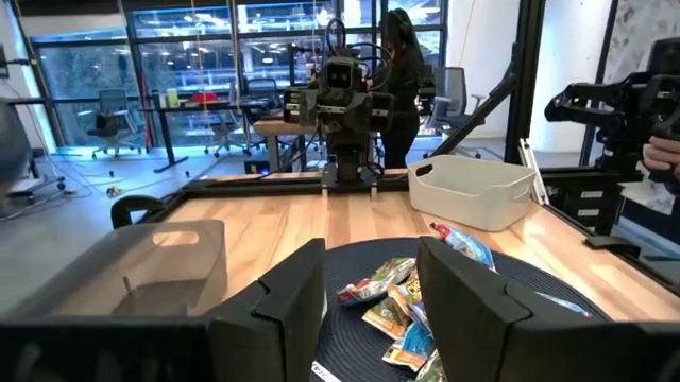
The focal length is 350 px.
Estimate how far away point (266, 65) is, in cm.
410.4
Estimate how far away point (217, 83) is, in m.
4.22
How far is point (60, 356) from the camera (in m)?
0.04
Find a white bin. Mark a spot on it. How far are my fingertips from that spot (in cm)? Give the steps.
Where the fingertips would meet: pixel (374, 254), depth ≈ 11.0 cm
White bin: pixel (454, 197), depth ≈ 58.1 cm
Forward = object depth - fingertip depth = 58.1 - 11.0 = 47.1 cm
Right of the fingertips ≈ 17.9 cm
Down from the fingertips ≈ -1.3 cm
Total distance = √(forward² + right² + down²) = √(47.1² + 17.9² + (-1.3)²) = 50.4 cm
